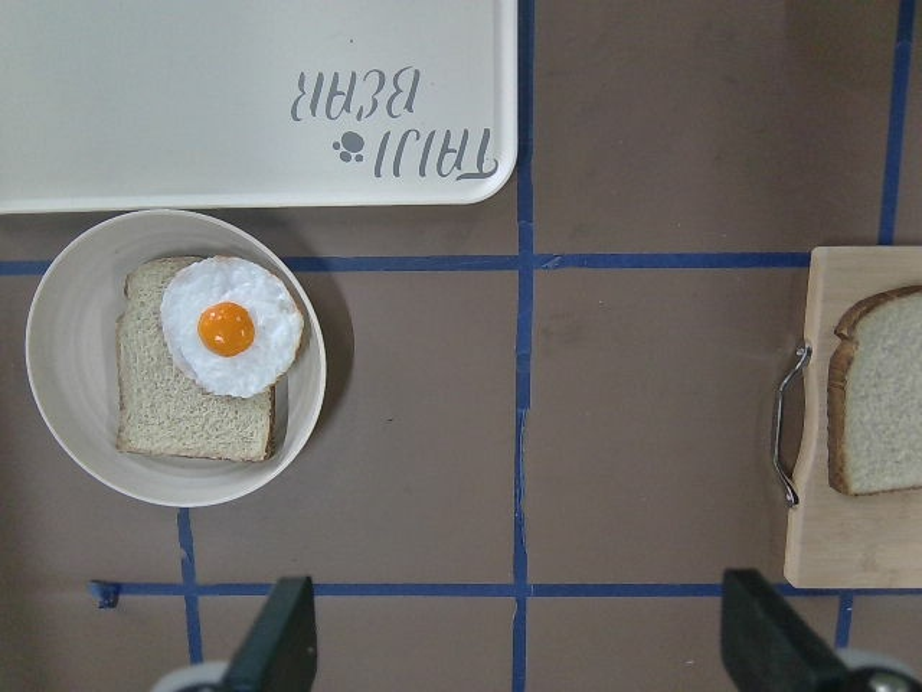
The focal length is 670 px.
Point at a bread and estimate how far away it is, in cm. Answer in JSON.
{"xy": [875, 364], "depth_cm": 42.7}
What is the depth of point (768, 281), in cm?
44.6
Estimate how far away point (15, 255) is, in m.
0.453
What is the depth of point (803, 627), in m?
0.118
